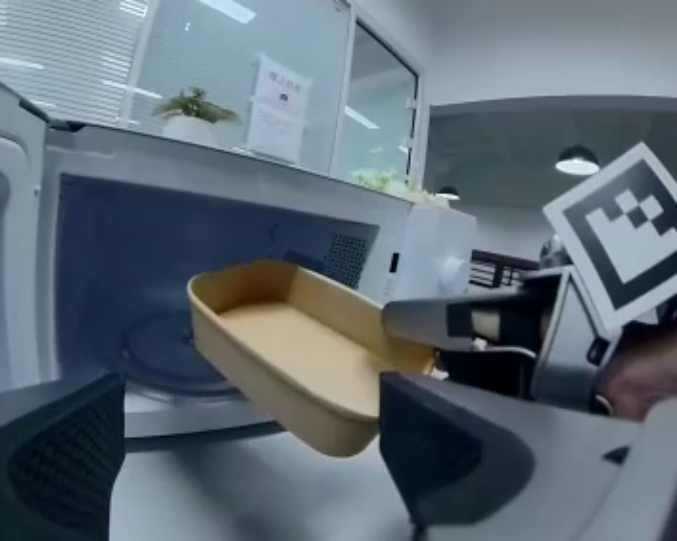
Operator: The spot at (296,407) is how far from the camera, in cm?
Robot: 14.3 centimeters
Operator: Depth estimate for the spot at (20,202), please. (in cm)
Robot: 8.2 centimeters
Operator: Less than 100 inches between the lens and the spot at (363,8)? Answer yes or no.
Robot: yes
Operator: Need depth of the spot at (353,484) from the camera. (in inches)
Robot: 9.5 inches
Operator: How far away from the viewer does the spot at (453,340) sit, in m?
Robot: 0.172 meters
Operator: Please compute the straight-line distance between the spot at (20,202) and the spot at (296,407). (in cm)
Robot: 17.6 centimeters
